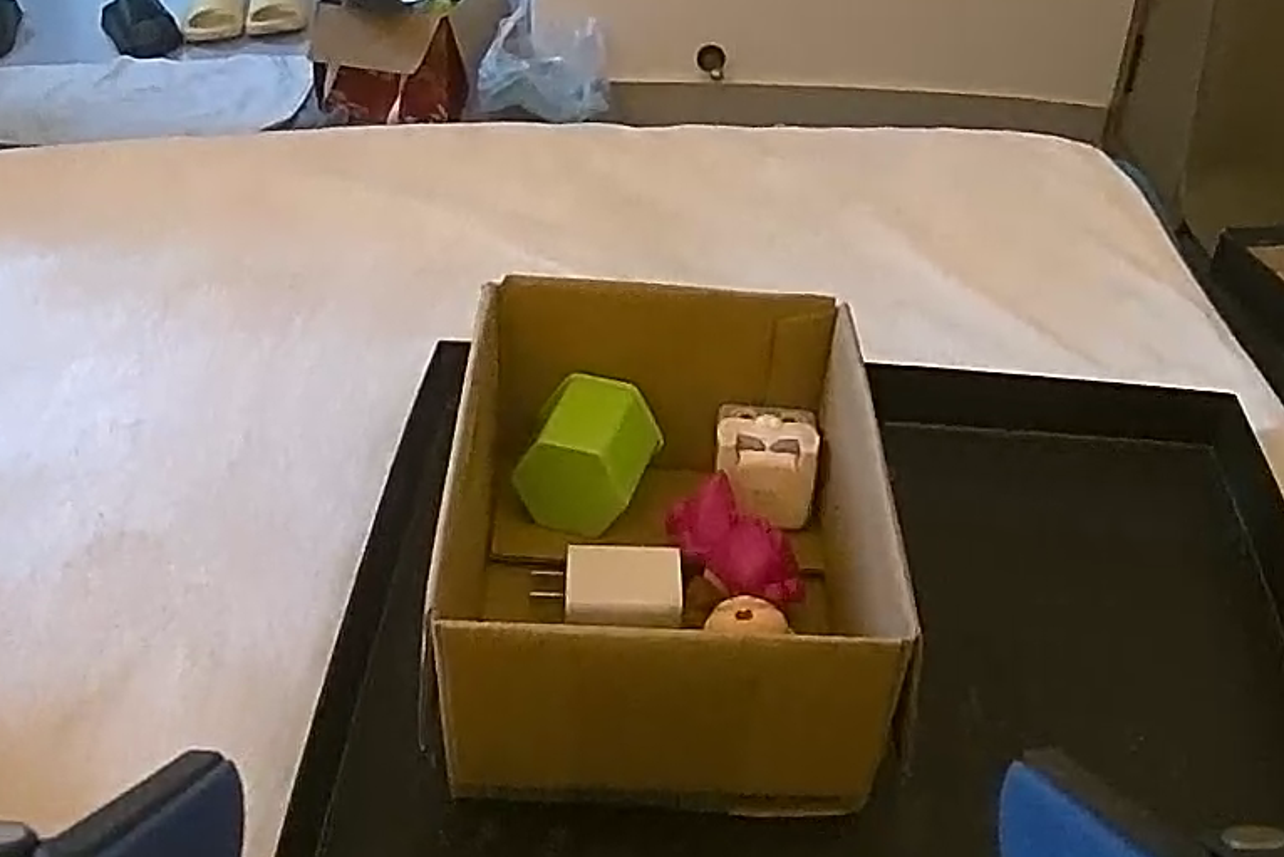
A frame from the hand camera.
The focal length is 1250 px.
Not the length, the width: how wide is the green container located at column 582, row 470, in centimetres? 4.4 centimetres
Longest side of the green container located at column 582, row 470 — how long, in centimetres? 6.6 centimetres
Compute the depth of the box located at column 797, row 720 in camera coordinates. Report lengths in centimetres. 37.3 centimetres
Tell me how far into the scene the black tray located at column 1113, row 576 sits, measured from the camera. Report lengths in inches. 20.3 inches
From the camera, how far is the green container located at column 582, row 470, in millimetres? 484 millimetres
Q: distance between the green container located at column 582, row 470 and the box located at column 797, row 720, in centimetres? 15.1 centimetres
